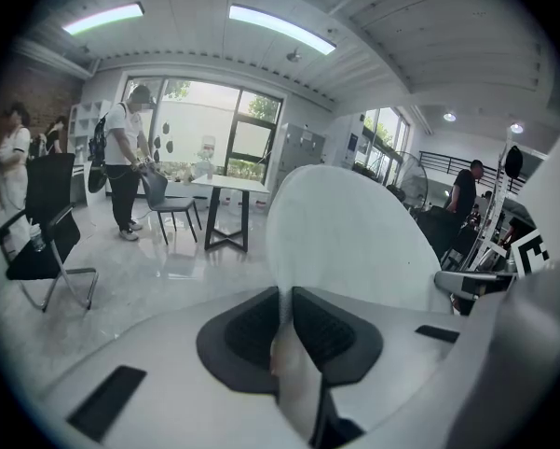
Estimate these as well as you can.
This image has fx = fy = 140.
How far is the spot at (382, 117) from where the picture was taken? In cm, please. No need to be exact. 428 cm
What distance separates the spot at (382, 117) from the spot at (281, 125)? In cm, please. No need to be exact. 495 cm
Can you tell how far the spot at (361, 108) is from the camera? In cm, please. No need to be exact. 254 cm
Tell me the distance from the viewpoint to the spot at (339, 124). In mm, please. 3599 mm
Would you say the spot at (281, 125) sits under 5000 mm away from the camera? yes
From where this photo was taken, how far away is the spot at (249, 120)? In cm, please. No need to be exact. 312 cm
